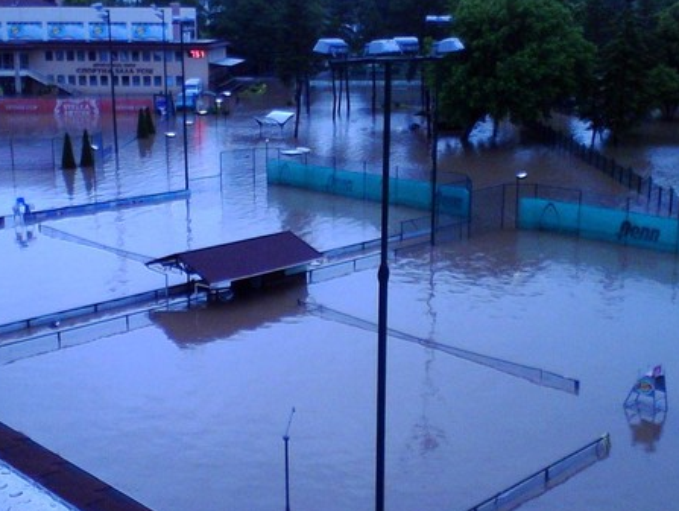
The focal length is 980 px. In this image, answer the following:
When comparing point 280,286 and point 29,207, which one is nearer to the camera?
point 280,286

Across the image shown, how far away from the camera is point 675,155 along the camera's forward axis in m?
43.4

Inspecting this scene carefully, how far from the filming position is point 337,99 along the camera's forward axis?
2514 inches

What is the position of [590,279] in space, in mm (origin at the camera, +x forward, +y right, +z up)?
(23697, 6083, -571)

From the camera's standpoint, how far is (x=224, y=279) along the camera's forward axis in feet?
69.3

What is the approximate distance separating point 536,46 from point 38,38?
36661 mm

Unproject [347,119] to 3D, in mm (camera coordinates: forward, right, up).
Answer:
(56418, 437, 7833)

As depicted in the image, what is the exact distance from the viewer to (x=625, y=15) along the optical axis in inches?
1750

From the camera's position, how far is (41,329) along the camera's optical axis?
64.3ft

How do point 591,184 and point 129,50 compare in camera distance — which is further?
point 129,50

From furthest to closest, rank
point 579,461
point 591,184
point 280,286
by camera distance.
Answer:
1. point 591,184
2. point 280,286
3. point 579,461

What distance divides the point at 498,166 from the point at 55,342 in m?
25.1

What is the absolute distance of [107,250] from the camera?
26.1 meters

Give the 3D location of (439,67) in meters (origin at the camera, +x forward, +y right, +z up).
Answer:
(40.96, 4.19, 7.85)

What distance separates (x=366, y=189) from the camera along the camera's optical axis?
32.8 meters

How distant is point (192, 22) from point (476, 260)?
48.3m

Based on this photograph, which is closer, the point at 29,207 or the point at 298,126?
the point at 29,207

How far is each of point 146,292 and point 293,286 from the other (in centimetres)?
344

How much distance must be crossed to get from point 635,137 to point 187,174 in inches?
937

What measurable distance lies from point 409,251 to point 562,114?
35.5 metres

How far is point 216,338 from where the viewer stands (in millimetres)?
19390

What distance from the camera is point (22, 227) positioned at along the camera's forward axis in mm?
28199

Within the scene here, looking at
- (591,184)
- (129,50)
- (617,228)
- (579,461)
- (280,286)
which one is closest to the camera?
(579,461)
